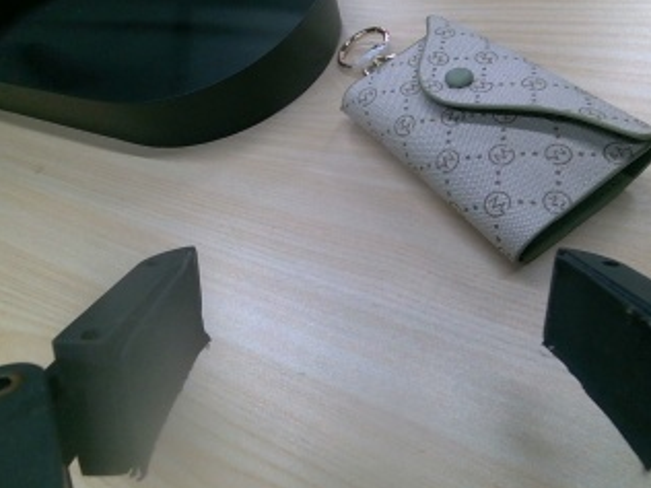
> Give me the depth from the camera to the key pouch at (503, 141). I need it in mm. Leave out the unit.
153
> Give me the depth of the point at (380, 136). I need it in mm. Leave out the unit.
181
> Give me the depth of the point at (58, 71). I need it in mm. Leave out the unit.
295
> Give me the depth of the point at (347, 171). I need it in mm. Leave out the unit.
191
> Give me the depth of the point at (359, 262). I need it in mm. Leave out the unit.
167
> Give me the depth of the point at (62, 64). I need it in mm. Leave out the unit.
298
